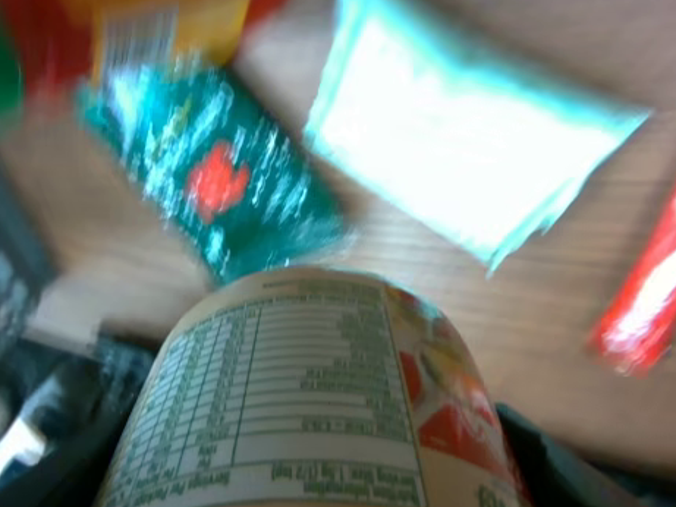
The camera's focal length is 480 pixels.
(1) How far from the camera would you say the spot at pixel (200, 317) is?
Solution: Approx. 3.5 inches.
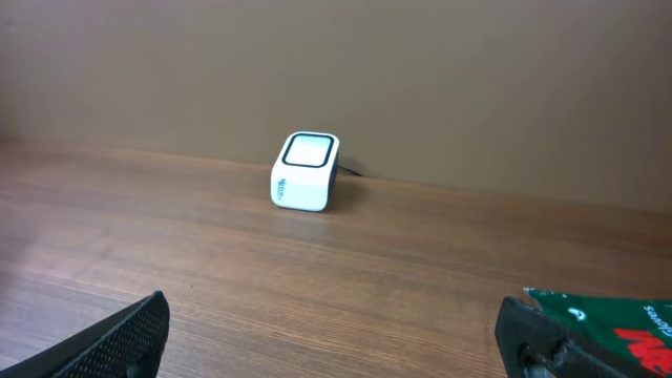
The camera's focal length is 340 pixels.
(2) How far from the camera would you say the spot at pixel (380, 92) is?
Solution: Approx. 22.4 inches.
